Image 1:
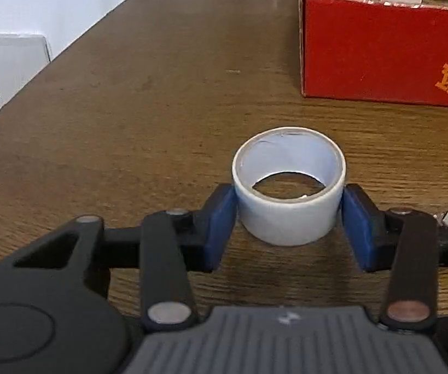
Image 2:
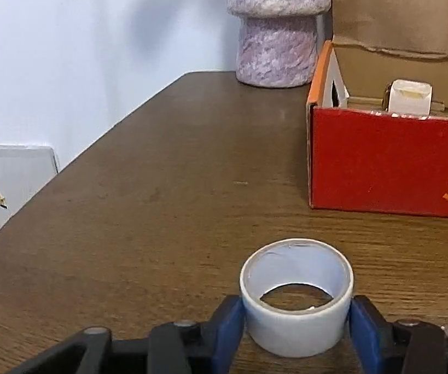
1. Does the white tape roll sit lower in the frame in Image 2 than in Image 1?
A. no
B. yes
B. yes
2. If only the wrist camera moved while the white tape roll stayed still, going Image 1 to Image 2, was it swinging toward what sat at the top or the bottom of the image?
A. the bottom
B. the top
B. the top
